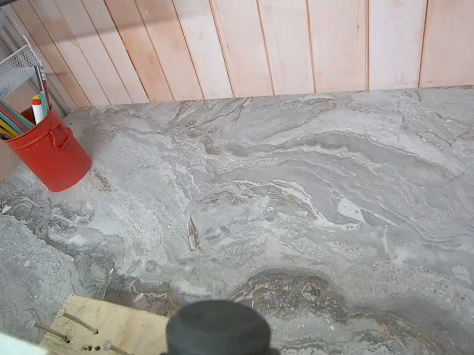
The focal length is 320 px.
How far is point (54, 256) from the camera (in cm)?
46.6
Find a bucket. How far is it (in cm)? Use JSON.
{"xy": [49, 150], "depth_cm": 53.0}
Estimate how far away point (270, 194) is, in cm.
41.1
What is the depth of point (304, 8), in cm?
45.4
